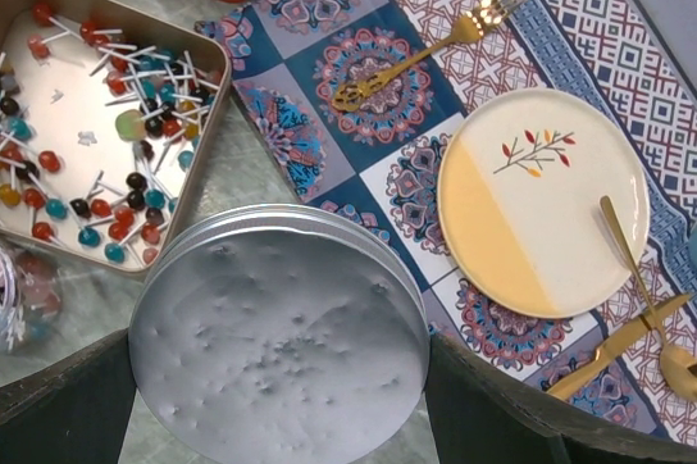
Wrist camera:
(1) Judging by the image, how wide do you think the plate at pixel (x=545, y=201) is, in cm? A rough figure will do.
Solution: ~20cm
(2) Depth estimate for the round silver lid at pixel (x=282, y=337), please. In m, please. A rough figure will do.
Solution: ~0.13m
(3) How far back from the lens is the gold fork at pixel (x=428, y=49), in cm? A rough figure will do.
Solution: ~45cm
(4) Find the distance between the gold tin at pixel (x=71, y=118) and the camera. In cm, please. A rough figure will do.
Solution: ~40cm
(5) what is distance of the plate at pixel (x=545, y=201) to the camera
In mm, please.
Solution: ~453mm
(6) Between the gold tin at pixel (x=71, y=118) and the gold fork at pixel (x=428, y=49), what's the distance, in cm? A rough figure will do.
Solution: ~31cm
